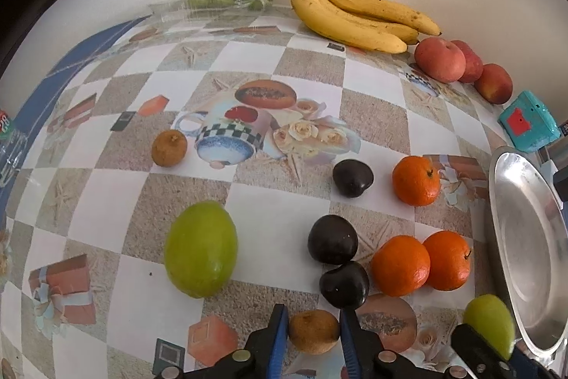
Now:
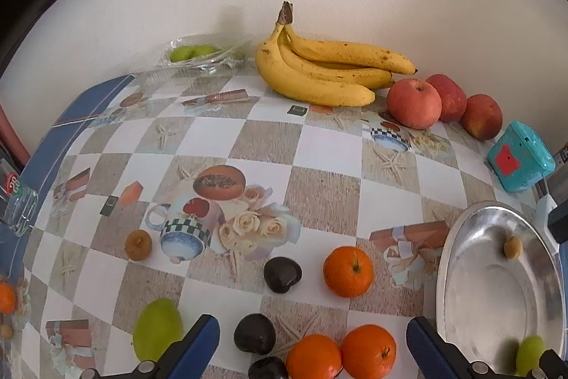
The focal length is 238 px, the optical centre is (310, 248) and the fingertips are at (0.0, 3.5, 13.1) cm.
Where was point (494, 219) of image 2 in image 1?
[517, 165]
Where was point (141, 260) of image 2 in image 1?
[169, 167]
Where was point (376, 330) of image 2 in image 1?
[452, 233]
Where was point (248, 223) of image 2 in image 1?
[306, 130]
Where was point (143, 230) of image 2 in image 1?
[176, 130]
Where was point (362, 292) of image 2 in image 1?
[431, 201]
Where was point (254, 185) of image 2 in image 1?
[306, 98]
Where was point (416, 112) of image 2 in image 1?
[445, 66]
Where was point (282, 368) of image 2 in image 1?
[364, 275]
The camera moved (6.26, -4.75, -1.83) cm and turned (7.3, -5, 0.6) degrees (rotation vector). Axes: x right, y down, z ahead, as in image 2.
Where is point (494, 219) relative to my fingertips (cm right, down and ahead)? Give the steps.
In image 1: (517, 165)
Lens distortion: too large to triangulate
Depth ≈ 20.3 cm
Right of the camera ≈ 20.2 cm
Down from the camera ≈ -3.1 cm
From the fingertips = (right, down, depth) − fingertips = (20.2, -3.1, 20.3) − (0.0, 3.5, 13.1) = (20.2, -6.6, 7.2) cm
Is that point where the fingertips would close? no
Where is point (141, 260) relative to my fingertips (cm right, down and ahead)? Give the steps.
In image 1: (169, 167)
Lens distortion: too large to triangulate
Depth ≈ 16.5 cm
Right of the camera ≈ -14.4 cm
Down from the camera ≈ 1.0 cm
From the fingertips = (right, down, depth) − fingertips = (-14.4, 1.0, 16.5) − (0.0, 3.5, 13.1) = (-14.4, -2.5, 3.4) cm
Is that point where the fingertips would close? no
